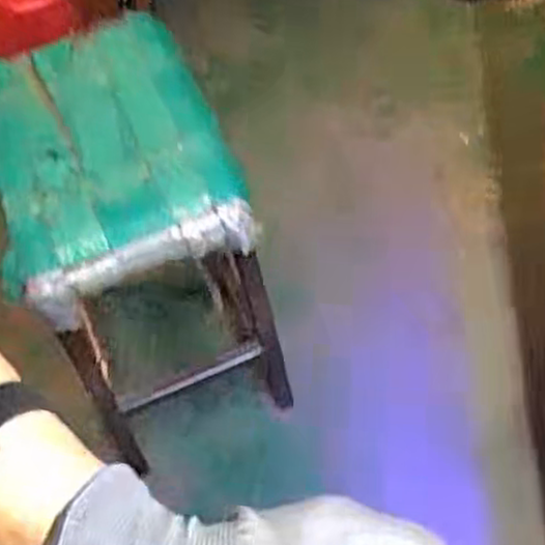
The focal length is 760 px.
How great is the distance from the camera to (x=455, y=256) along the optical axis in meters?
1.432

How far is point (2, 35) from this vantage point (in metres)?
1.440

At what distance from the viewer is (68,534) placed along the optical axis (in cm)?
31.3

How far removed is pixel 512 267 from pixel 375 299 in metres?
0.268

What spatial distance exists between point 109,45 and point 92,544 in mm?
831

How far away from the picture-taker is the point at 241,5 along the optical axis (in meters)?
1.477

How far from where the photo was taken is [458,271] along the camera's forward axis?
1426mm

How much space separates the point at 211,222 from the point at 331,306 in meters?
0.710

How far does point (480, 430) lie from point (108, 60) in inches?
37.70

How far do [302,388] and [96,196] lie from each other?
0.791 metres

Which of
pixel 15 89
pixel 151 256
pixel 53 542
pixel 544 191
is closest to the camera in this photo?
pixel 53 542

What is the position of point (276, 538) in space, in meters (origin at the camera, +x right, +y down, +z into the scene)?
(0.002, 0.106, 0.306)

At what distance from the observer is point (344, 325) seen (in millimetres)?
1511

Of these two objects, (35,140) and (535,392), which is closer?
(35,140)

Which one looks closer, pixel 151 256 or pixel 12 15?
pixel 151 256

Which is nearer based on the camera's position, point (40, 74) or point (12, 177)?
point (12, 177)

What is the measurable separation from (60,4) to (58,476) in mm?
1241

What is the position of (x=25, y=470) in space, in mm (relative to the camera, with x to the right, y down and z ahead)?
(-107, 86, 340)

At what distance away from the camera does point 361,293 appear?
149.1cm

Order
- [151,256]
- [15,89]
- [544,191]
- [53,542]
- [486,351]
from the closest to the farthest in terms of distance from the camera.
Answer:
[53,542] < [151,256] < [15,89] < [544,191] < [486,351]

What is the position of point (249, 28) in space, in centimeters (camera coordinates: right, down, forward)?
(-4.4, -47.6, 146.8)

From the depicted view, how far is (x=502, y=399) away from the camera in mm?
1427

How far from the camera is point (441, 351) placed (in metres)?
1.464
